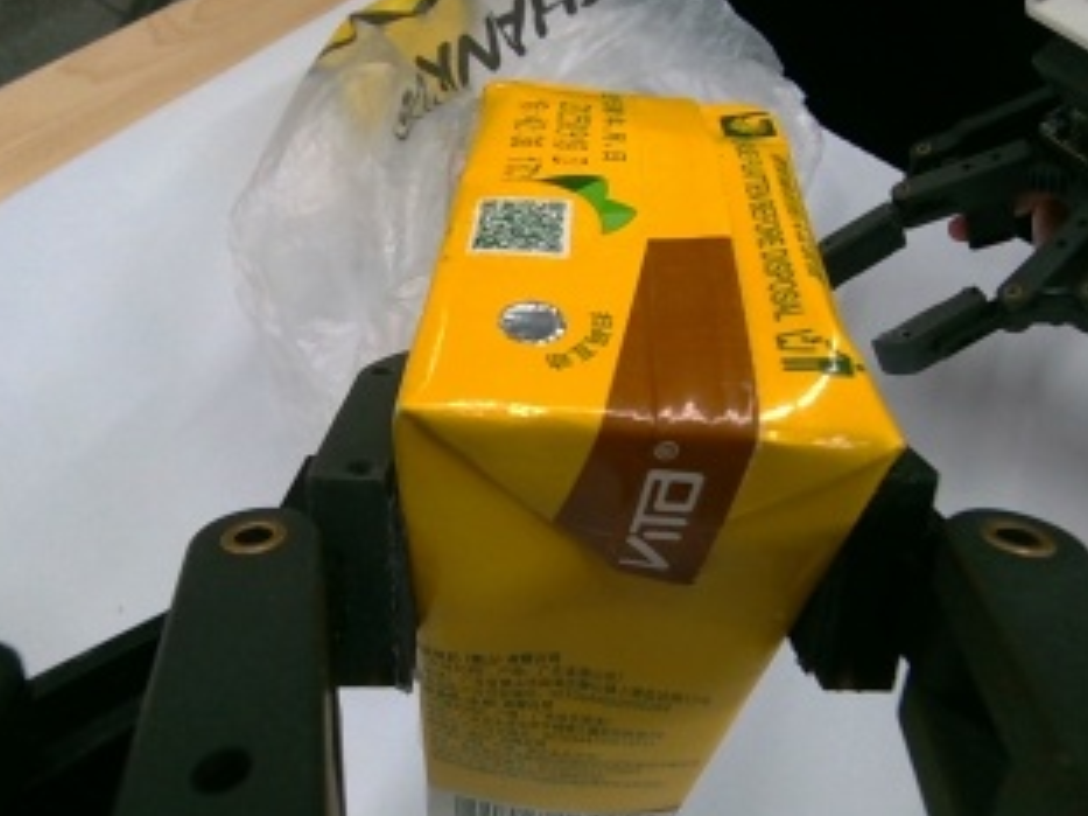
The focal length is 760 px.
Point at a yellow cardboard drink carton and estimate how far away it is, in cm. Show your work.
Pixel: (648, 443)
Opposite edges: (397, 450), (897, 450)
Size in pixels = 897 - 397 = 500 px
True size ≈ 4.5 cm
Depth = focal length × true size / size in pixels = 760 × 4.5 / 500 = 6.8 cm
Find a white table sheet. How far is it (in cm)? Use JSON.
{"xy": [19, 425], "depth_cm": 26.1}
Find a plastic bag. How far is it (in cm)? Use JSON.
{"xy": [344, 201], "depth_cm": 24.2}
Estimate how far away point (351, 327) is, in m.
0.25
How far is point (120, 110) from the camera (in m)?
0.38
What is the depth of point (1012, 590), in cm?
6.4
